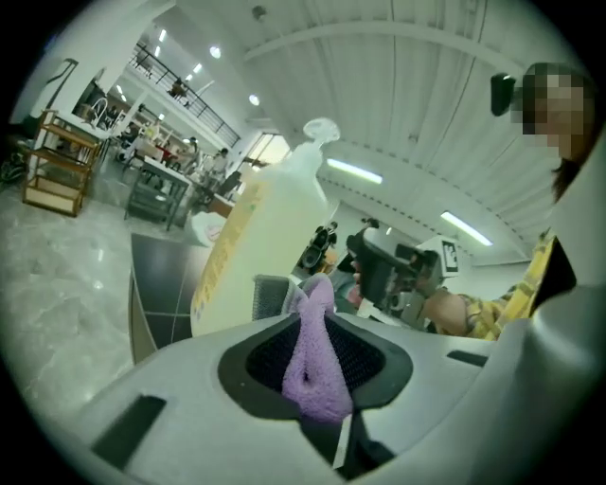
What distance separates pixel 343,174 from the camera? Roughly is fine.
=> 378 cm
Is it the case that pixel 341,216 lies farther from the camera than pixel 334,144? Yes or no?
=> yes
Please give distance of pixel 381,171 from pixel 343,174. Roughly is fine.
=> 126 cm
